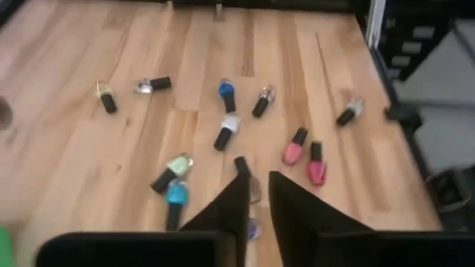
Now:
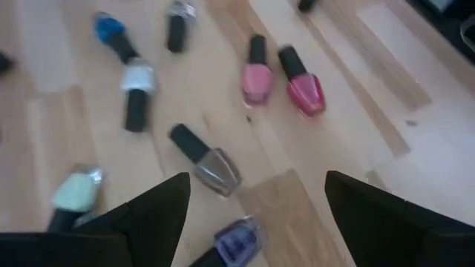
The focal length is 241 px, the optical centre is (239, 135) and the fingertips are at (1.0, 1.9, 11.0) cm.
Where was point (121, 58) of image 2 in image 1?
[226, 108]
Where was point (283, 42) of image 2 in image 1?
[317, 139]
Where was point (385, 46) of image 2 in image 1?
[380, 167]
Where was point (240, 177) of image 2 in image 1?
[261, 198]
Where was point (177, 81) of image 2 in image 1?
[250, 133]
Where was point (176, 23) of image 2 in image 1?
[262, 102]
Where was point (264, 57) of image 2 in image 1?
[303, 142]
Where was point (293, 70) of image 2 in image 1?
[315, 157]
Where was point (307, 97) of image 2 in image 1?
[315, 174]
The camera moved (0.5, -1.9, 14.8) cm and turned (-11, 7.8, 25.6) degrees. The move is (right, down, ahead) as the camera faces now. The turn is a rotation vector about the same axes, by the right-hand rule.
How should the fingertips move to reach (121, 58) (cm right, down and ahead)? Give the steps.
Same point in image 1: (226, 108)
Lens distortion: small
Without the rotation = (226, 108) rotated by (11, -7.8, -25.6) degrees = (171, 76)
Parallax in x = 171 - 121 = 50 px
Pixels from centre = 171 - 239 = -68 px
Depth = (focal length * move right - pixels from centre * move ahead) / parallax = (241 * 0.5 - (-68) * 14.8) / 50 = (120.5 - (-1006.4)) / 50 = 1126.9 / 50 = 22.5 cm
Right of the camera ≈ -11.2 cm
Down from the camera ≈ -7.3 cm
Offset = (right, down, depth) - fingertips = (-11.2, -7.3, 22.5) - (1.0, 1.9, 11.0) = (-12.2, -9.2, 11.5) cm
Would closing now pinch that exact spot? no
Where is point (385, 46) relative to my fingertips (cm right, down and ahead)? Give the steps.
Same point in image 1: (380, 167)
Lens distortion: small
Without the rotation = (380, 167) rotated by (11, -7.8, -25.6) degrees = (332, 68)
Parallax in x = 332 - 385 = -53 px
Pixels from centre = 332 - 239 = 93 px
Depth = (focal length * move right - pixels from centre * move ahead) / parallax = (241 * 0.5 - 93 * 14.8) / (-53) = (120.5 - 1376.4) / (-53) = -1255.9 / (-53) = 23.7 cm
Right of the camera ≈ 14.5 cm
Down from the camera ≈ -8.9 cm
Offset = (right, down, depth) - fingertips = (14.5, -8.9, 23.7) - (1.0, 1.9, 11.0) = (13.5, -10.8, 12.7) cm
Would closing now pinch that exact spot? no
